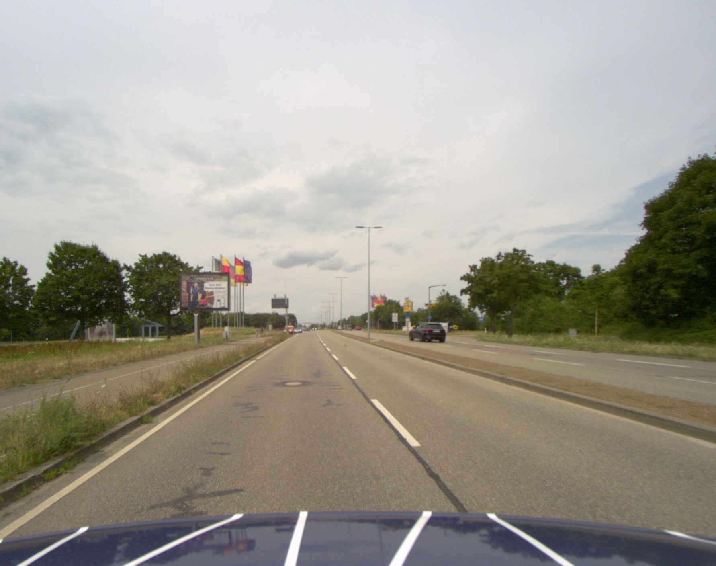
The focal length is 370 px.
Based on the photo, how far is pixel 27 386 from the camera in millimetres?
7823

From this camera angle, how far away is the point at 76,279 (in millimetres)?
41497

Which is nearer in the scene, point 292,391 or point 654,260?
point 292,391

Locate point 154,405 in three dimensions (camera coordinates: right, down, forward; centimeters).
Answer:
(-396, 234, 633)

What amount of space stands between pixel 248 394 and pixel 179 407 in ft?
6.00

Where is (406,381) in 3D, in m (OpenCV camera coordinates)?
(1.34, 2.89, 10.72)

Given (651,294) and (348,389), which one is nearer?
(348,389)

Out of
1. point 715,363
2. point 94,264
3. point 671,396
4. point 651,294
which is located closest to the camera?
point 671,396

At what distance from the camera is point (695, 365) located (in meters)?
17.1

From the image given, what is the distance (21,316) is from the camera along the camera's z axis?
42.4m

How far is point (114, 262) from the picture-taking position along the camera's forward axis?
148 feet

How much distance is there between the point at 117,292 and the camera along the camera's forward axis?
45.3 metres

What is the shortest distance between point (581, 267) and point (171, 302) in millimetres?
69466

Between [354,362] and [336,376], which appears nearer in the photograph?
[336,376]

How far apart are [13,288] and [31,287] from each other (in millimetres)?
2365

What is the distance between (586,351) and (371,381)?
740 inches

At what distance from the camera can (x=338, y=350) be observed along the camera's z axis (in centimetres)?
2436

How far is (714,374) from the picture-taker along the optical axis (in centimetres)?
1371

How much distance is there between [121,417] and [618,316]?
137 ft

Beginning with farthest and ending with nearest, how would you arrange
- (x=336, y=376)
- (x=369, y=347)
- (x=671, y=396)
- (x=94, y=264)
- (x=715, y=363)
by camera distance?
(x=94, y=264) → (x=369, y=347) → (x=715, y=363) → (x=336, y=376) → (x=671, y=396)

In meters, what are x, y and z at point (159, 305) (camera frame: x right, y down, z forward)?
(-27.73, 2.92, 47.20)

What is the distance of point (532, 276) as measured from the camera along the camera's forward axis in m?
37.9

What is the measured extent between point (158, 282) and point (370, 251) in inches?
1129
